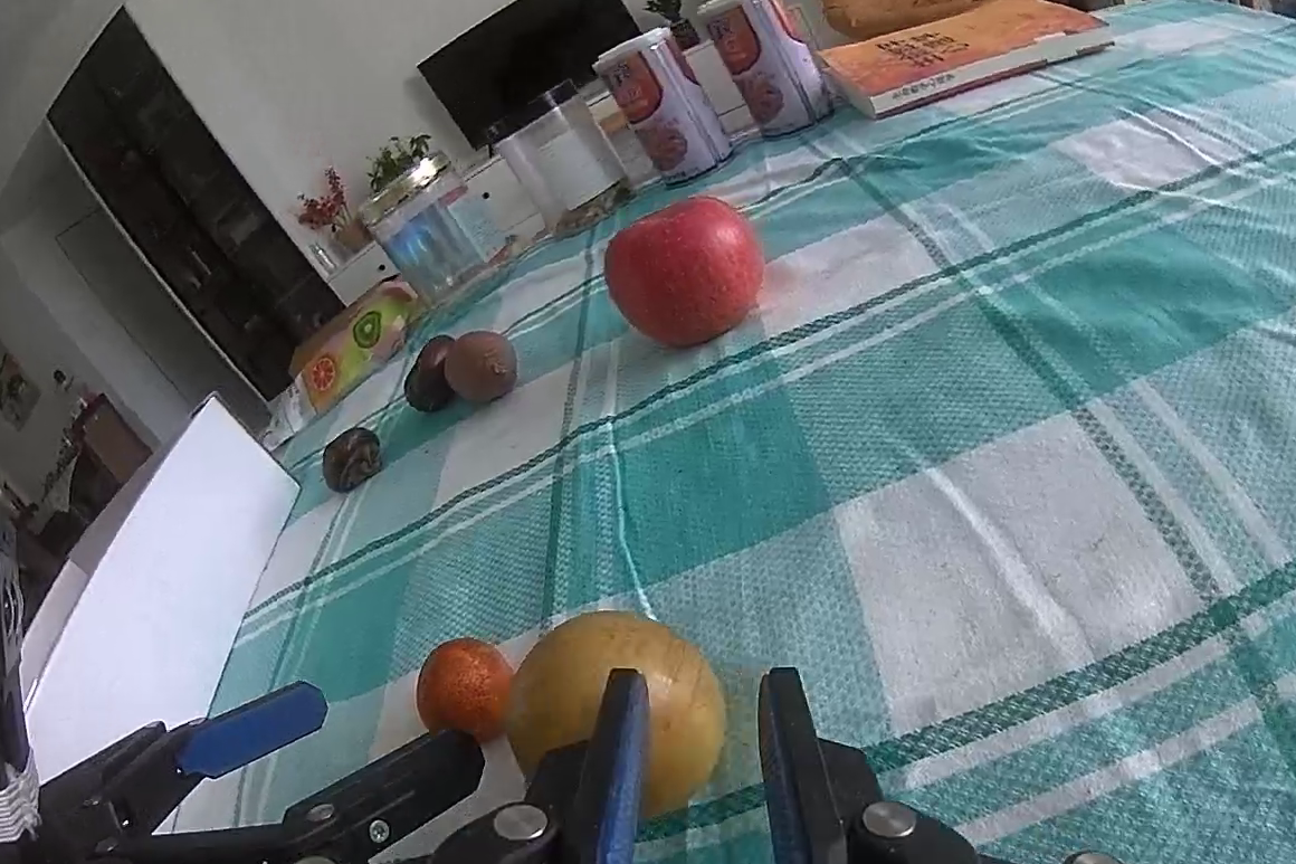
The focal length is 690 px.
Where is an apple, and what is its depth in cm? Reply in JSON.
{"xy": [685, 272], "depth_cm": 26.7}
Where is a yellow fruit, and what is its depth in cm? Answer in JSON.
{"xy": [554, 701], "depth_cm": 12.9}
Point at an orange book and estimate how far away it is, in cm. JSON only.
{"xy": [996, 40], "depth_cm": 37.7}
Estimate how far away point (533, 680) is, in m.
0.135
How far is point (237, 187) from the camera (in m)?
2.386
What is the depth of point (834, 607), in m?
0.172
